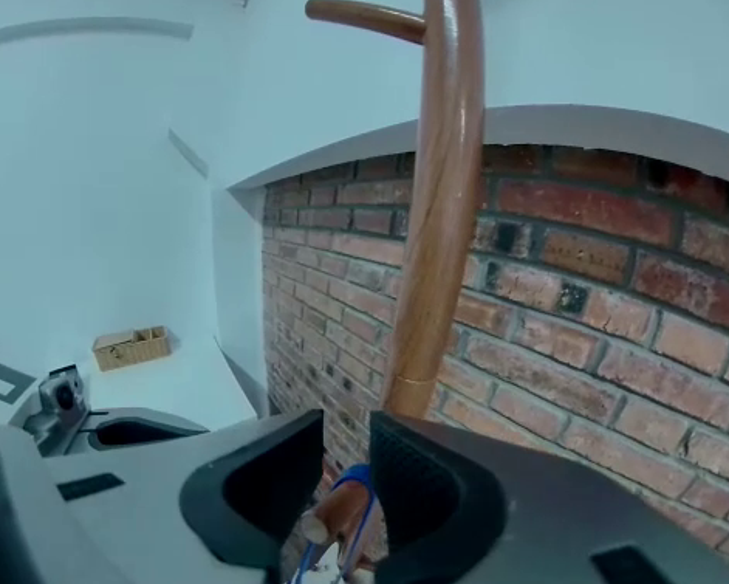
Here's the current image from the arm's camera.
What's the distance between the spot at pixel (274, 361) and the spot at pixel (208, 295) in inches? Leave out the unit.
15.6
If you measured straight from the spot at pixel (375, 352) to the spot at pixel (383, 248) with a ruler, what would you get in inches? Leave out the unit.
8.4
The spot at pixel (234, 239) is how far from the camera in inches? Leave out the unit.
31.2
I need to know if the spot at pixel (208, 295) is closer than 20 inches to the camera.
Nope
Can you see whether the spot at pixel (274, 361) or the spot at pixel (206, 239) is farther from the camera?
spot at pixel (274, 361)
Work out whether the spot at pixel (503, 158) or the spot at pixel (383, 248) is the more distant one.
spot at pixel (383, 248)
For the log: distance between the spot at pixel (503, 158) and the spot at pixel (206, 239) in inches? Leave out the unit.
36.7
